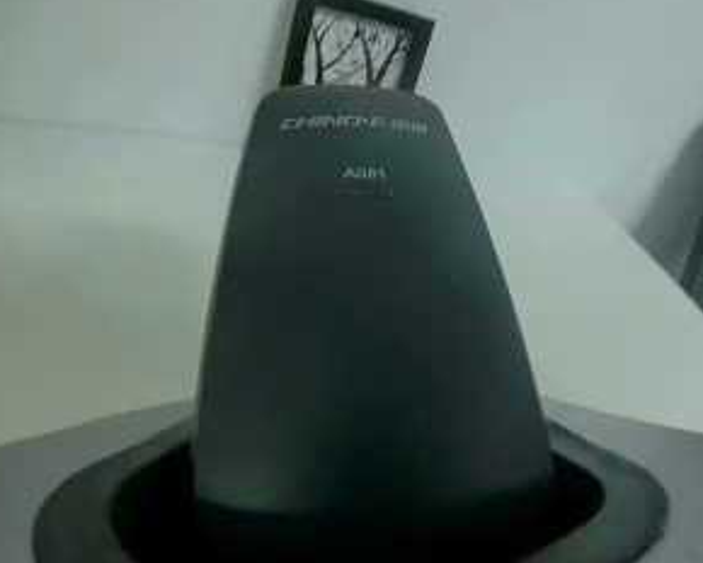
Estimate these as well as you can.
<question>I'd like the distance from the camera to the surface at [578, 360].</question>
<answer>Approx. 24.6 cm</answer>
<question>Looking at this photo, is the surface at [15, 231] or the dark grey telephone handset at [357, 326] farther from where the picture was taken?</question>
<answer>The surface at [15, 231]</answer>
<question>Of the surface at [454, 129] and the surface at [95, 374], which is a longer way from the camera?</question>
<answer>The surface at [454, 129]</answer>
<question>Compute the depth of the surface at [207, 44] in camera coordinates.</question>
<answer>Approx. 23.7 cm</answer>
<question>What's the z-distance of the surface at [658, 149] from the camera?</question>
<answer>Approx. 41.0 cm</answer>
